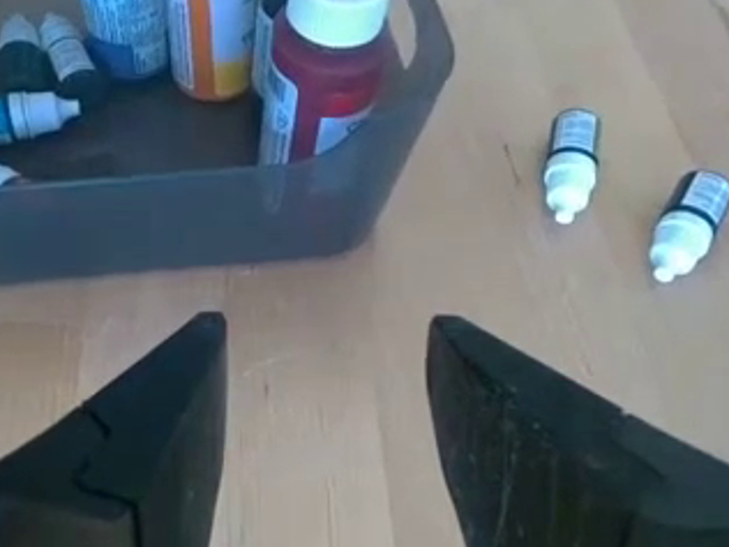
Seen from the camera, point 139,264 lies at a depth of 23.9 cm.
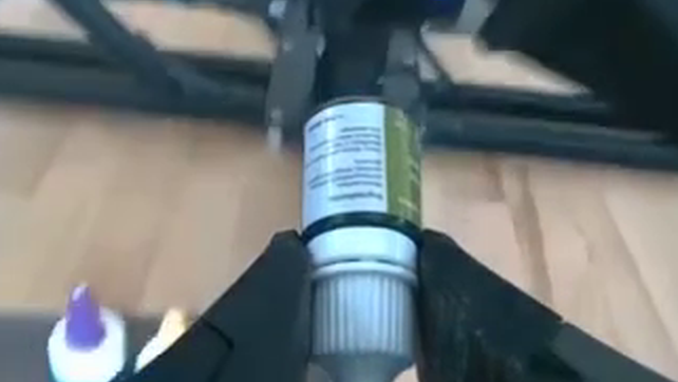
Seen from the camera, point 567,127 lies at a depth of 55.4 cm.
